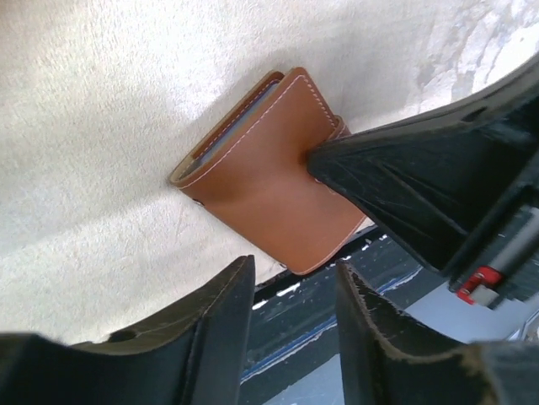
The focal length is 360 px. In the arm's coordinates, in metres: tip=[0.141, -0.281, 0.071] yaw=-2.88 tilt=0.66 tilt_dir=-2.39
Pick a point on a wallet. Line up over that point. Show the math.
Wallet: at (241, 173)
Spot straight below the gripper: (244, 214)
Offset right in the picture ≈ 0.000 m
Offset up in the picture ≈ 0.024 m
Picture right, in the arm's axes = (cos(yaw), sin(yaw)) = (cos(-2.88), sin(-2.88)) = (-0.966, -0.259)
Picture up, in the arm's axes = (-sin(yaw), cos(yaw)) = (0.259, -0.966)
Move = offset right × picture right + offset up × picture up = 0.000 × (-0.966, -0.259) + 0.024 × (0.259, -0.966) = (0.006, -0.023) m
Goal = tip + move = (0.141, -0.281) + (0.006, -0.023) = (0.147, -0.304) m
Length of the move = √(0.006² + (-0.023)²) = 0.024 m
Already lined up (within 0.02 m)? 0.024 ≥ 0.02, so no
